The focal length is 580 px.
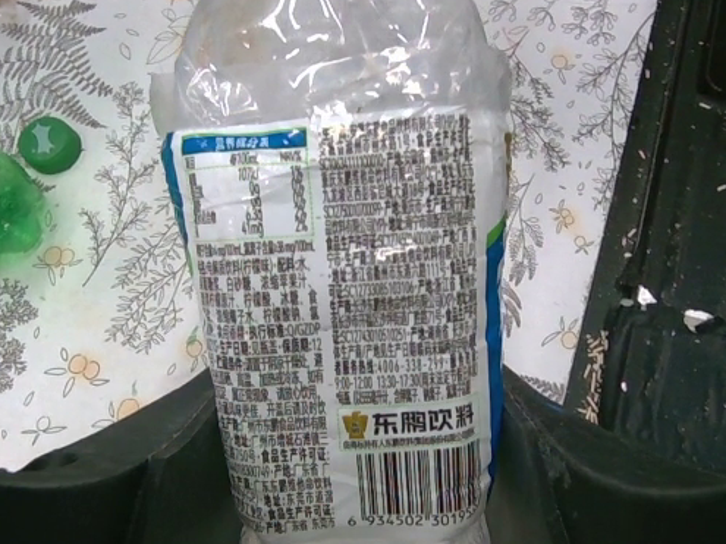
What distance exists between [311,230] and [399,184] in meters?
0.015

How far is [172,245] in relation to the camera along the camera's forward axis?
0.990 ft

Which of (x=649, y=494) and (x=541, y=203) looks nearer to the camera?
(x=649, y=494)

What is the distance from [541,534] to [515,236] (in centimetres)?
22.8

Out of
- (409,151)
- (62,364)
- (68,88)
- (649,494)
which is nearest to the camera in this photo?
(649,494)

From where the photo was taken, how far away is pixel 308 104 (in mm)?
89

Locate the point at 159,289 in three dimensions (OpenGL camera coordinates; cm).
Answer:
(-10.4, -0.9, -29.5)

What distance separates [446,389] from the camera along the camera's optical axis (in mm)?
90

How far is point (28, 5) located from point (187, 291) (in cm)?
21.5

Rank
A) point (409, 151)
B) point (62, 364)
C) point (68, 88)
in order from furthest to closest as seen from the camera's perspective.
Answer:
1. point (68, 88)
2. point (62, 364)
3. point (409, 151)

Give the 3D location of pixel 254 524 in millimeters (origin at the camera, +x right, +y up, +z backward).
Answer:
(-18, -42, -95)

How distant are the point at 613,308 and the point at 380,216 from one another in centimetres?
23.7

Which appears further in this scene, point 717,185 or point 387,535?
point 717,185

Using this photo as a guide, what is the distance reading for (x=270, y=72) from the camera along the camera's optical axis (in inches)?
3.59

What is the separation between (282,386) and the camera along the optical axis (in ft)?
0.299

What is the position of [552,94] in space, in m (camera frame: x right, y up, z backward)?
(0.105, 0.099, -0.320)

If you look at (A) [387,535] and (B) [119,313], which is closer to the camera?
(A) [387,535]

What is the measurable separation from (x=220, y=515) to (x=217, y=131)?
2.66 inches

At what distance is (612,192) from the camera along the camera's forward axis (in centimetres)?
30.1

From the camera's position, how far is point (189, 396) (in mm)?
105

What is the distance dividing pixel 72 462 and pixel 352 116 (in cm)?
6.1

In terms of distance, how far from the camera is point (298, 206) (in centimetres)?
8.8

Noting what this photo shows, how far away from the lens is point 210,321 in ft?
0.307
